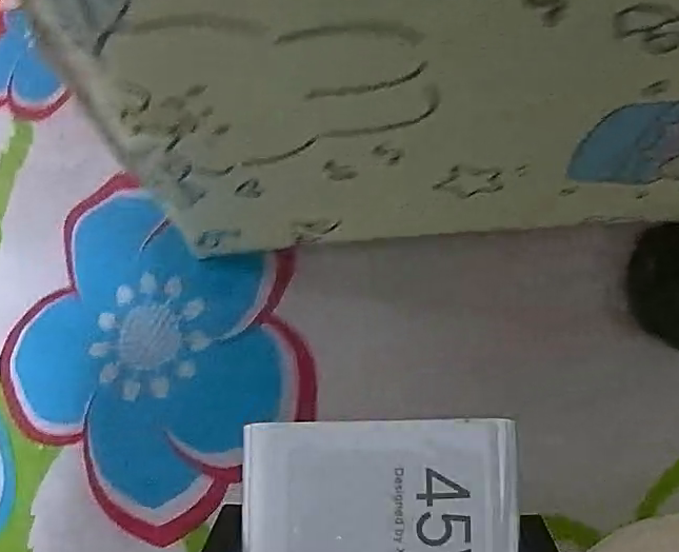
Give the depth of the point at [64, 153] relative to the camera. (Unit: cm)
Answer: approximately 18.0 centimetres
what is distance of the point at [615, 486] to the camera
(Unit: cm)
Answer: approximately 13.3 centimetres
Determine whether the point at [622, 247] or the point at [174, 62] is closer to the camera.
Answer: the point at [174, 62]
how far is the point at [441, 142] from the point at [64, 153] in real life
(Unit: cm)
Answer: approximately 12.3 centimetres
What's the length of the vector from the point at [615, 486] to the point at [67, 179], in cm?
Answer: approximately 16.8 centimetres
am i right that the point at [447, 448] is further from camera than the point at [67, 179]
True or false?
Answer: false
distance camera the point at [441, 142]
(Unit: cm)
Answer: approximately 10.8 centimetres
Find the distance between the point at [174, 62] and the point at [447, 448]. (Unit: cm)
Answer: approximately 7.1 centimetres
